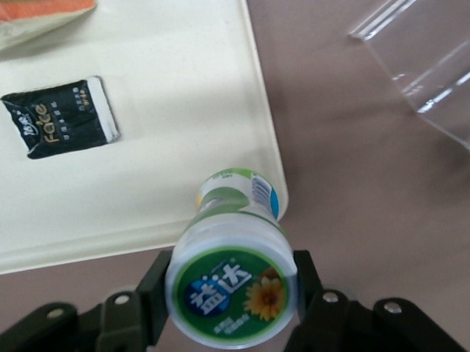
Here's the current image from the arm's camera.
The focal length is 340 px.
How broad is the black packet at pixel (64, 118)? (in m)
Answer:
It measures about 0.071 m.
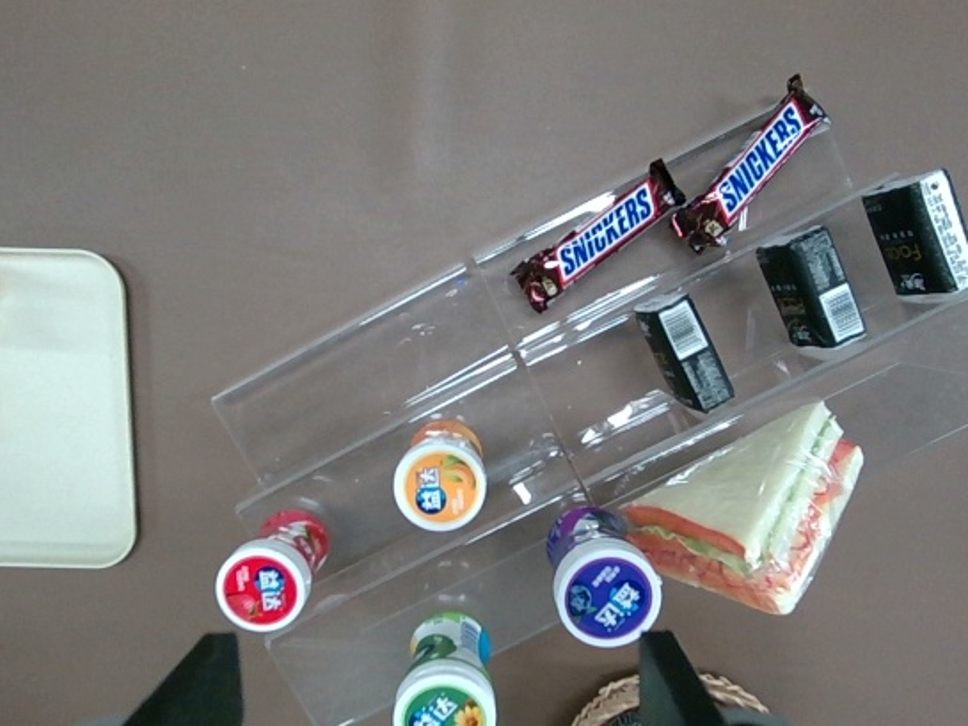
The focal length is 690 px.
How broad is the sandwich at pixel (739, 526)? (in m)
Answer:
It measures about 0.092 m.
